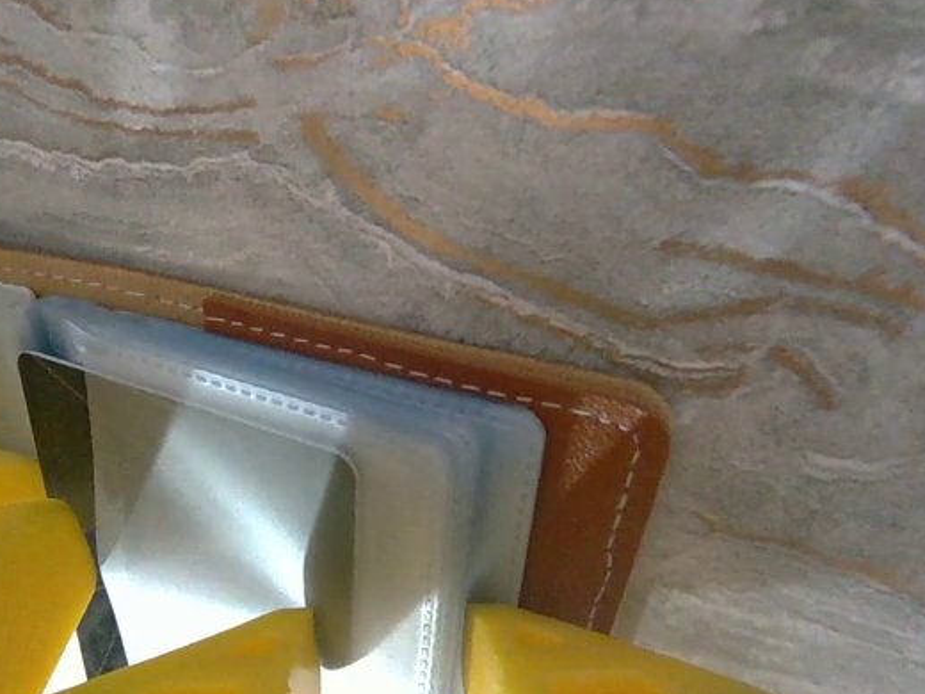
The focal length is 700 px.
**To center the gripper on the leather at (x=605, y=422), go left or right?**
Right.

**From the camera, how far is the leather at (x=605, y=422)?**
7.5 cm.

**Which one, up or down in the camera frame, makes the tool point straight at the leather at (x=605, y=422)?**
Up.

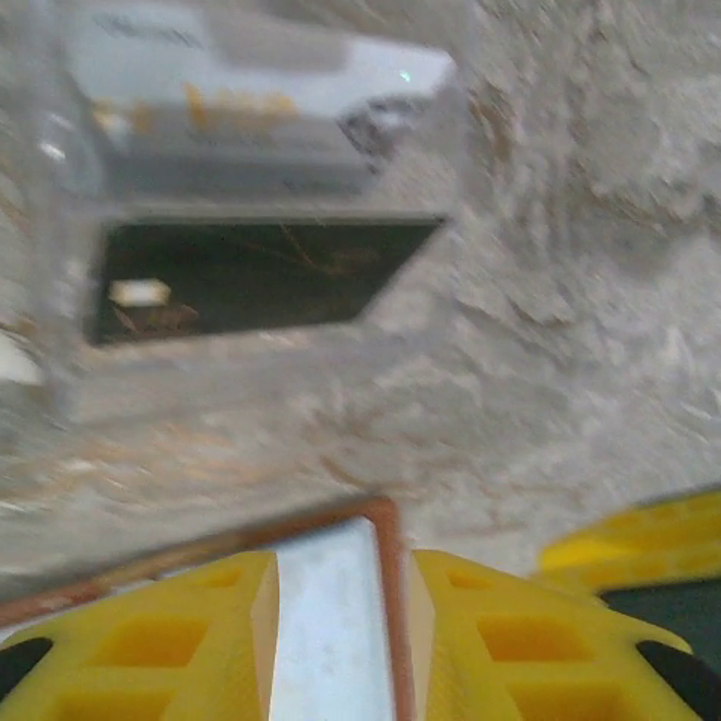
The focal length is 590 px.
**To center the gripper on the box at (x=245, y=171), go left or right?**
Left.

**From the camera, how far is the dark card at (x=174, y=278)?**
14.1 cm.

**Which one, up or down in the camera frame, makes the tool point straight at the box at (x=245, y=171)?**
Up.

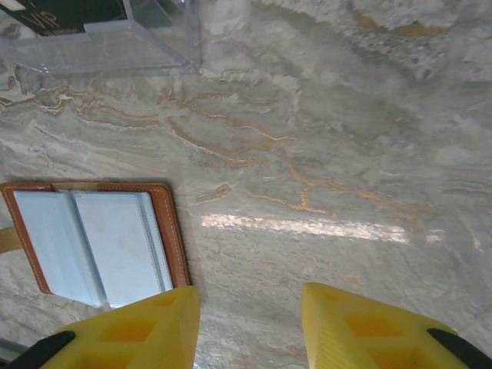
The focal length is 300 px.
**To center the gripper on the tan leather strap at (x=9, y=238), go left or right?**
Left.

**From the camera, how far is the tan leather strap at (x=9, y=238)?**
25.1 cm.

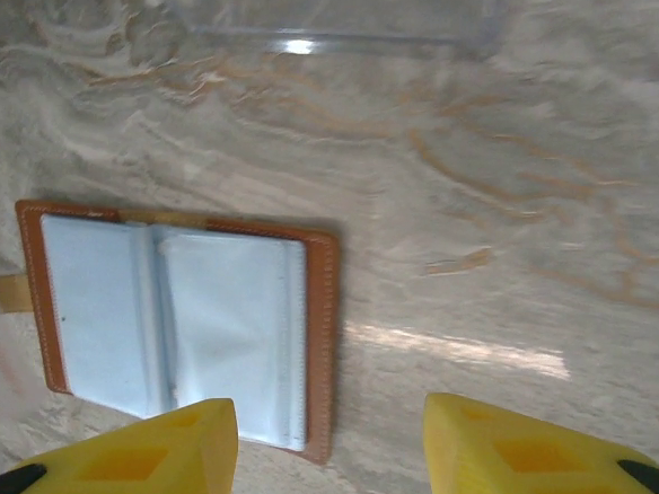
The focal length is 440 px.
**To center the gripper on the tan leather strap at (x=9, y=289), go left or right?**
Left.

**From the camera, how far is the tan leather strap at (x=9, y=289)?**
23.4 cm.

